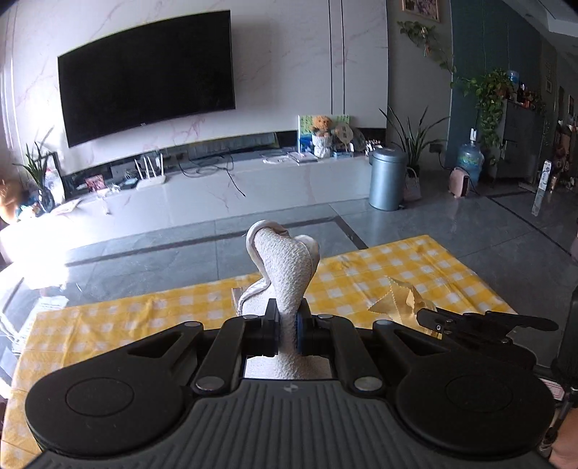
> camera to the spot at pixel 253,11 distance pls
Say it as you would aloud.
four feet
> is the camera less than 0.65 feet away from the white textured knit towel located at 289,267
yes
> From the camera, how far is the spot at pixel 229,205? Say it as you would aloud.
six feet
